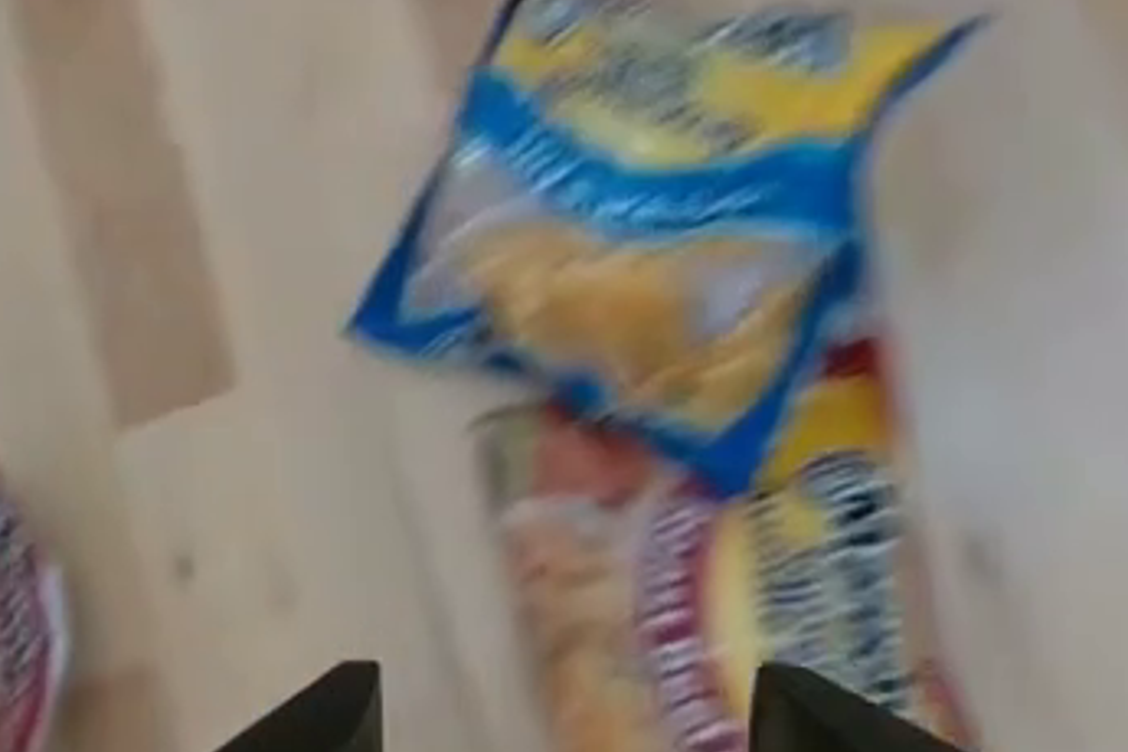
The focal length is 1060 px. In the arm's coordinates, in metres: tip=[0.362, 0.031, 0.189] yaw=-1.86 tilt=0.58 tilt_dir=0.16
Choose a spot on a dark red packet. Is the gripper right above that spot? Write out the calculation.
Dark red packet: at (727, 642)
Spot straight below the gripper: (691, 702)
Error right in the image ≈ 0.009 m
Error up in the image ≈ 0.015 m
Image right, in the arm's axes = (cos(yaw), sin(yaw)) = (cos(-1.86), sin(-1.86)) = (-0.285, -0.958)
Image up, in the arm's axes = (-sin(yaw), cos(yaw)) = (0.958, -0.285)
Move = error right · image right + error up · image up = 0.009 · (-0.285, -0.958) + 0.015 · (0.958, -0.285) = (0.012, -0.013) m
Target = tip + move = (0.362, 0.031) + (0.012, -0.013) = (0.374, 0.018) m
Length of the move = √(0.012² + (-0.013)²) = 0.018 m
Lined up (within 0.02 m)? 0.018 < 0.02, so yes
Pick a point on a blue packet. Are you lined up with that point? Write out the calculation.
Blue packet: at (642, 214)
Spot straight below the gripper: (691, 702)
Error right in the image ≈ -0.008 m
Error up in the image ≈ 0.118 m
Image right, in the arm's axes = (cos(yaw), sin(yaw)) = (cos(-1.86), sin(-1.86)) = (-0.285, -0.958)
Image up, in the arm's axes = (-sin(yaw), cos(yaw)) = (0.958, -0.285)
Move = error right · image right + error up · image up = -0.008 · (-0.285, -0.958) + 0.118 · (0.958, -0.285) = (0.115, -0.026) m
Target = tip + move = (0.362, 0.031) + (0.115, -0.026) = (0.477, 0.005) m
Length of the move = √(0.115² + (-0.026)²) = 0.118 m
Lined up (within 0.02 m)? 0.118 ≥ 0.02, so no
